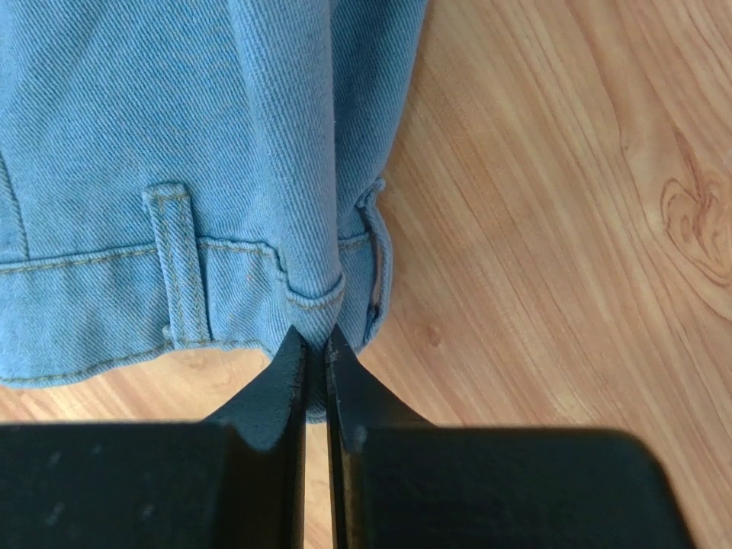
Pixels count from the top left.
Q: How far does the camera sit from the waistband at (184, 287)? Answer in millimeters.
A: 186 millimeters
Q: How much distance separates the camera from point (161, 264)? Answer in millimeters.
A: 183 millimeters
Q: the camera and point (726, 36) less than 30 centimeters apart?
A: yes
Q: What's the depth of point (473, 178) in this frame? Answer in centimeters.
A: 17.8 centimeters
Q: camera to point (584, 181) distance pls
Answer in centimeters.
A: 17.6 centimeters
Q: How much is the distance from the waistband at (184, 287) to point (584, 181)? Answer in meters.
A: 0.151 meters
